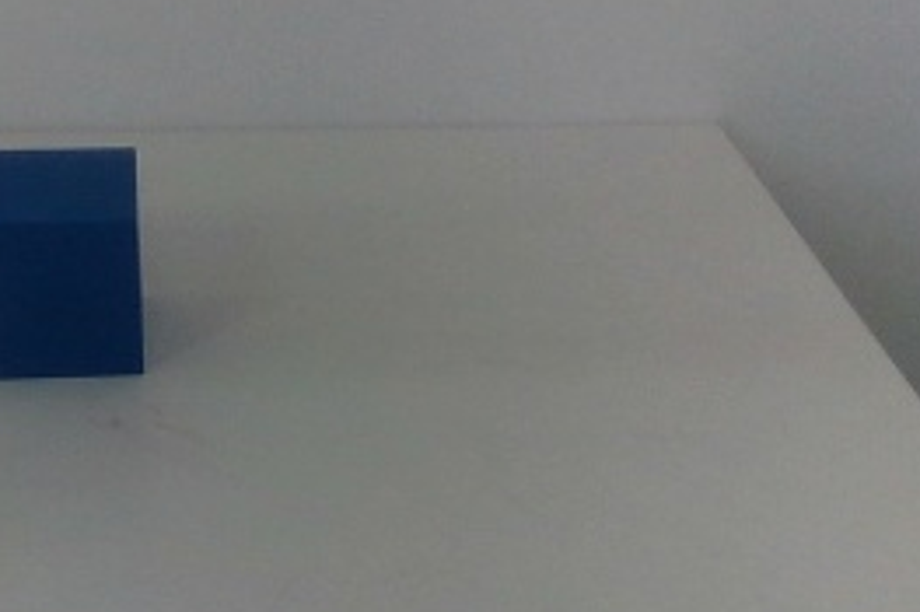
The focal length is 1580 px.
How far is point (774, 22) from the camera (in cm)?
64.0
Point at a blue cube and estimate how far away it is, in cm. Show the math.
Pixel: (54, 264)
Endpoints: (43, 152), (51, 376)
Size in pixels = sqrt((51 - 43)^2 + (376 - 152)^2) = 224 px
Physical size ≈ 6.8 cm
Depth = focal length * physical size / size in pixels = 1580 * 6.8 / 224 = 48.0 cm
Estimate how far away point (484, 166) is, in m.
0.616
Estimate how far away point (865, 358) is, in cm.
48.4
